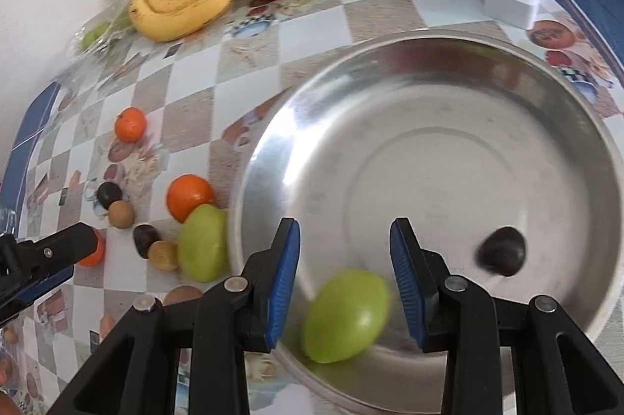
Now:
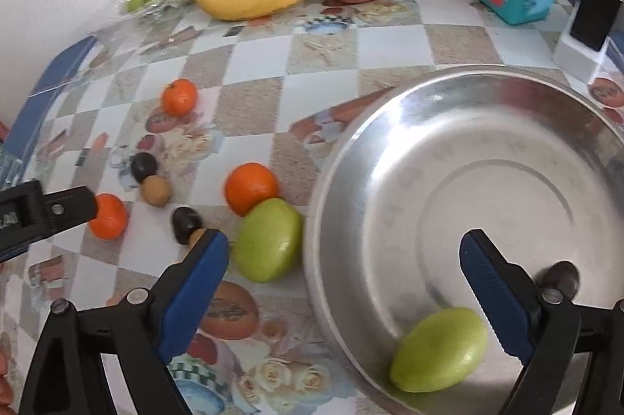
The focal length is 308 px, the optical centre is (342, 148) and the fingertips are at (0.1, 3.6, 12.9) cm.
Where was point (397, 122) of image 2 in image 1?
[309, 110]
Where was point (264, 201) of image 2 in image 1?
[196, 208]
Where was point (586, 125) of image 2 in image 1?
[520, 75]
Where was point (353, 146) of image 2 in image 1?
[266, 143]
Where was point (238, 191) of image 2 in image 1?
[176, 203]
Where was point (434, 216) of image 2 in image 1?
[359, 196]
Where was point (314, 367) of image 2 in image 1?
[265, 357]
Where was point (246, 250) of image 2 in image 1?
[187, 256]
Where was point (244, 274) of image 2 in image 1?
[192, 277]
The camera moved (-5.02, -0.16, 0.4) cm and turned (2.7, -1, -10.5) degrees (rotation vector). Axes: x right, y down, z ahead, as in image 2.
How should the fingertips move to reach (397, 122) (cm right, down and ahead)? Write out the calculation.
In image 1: (309, 110)
Lens distortion: small
Corrected for the turn = (309, 110) rotated by (-2.7, 1, 10.5) degrees = (321, 120)
Shift in x = 321 - 397 = -76 px
Pixels from centre = 321 - 342 = -21 px
Depth = (focal length * move right - pixels from centre * move ahead) / shift = (308 * (-5.02) - (-21) * 0.4) / (-76) = (-1546.16 - (-8.4)) / (-76) = -1537.76 / (-76) = 20.2 cm
Right of the camera = (x - centre x) * depth / focal length = (397 - 342) * 20.2 / 308 = 3.6 cm
Down from the camera = (y - centre y) * depth / focal length = (122 - 148) * 20.2 / 308 = -1.7 cm
Offset = (right, down, depth) - fingertips = (3.6, -1.7, 20.2) - (0.1, 3.6, 12.9) = (3.5, -5.3, 7.3) cm
Would closing now pinch that exact spot? no
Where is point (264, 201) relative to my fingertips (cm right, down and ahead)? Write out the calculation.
In image 1: (196, 208)
Lens distortion: too large to triangulate
Estimated depth ≈ 16.9 cm
Right of the camera ≈ -4.4 cm
Down from the camera ≈ 3.0 cm
Offset = (right, down, depth) - fingertips = (-4.4, 3.0, 16.9) - (0.1, 3.6, 12.9) = (-4.5, -0.6, 4.0) cm
Would closing now pinch that exact spot? no
